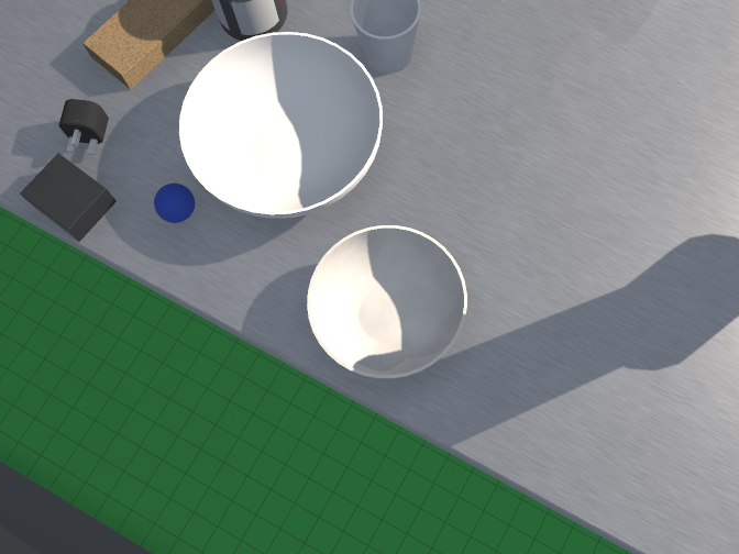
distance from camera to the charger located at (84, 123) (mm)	941
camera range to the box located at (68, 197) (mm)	926
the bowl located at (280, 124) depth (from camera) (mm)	970
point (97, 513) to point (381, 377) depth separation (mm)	762
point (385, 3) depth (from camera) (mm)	956
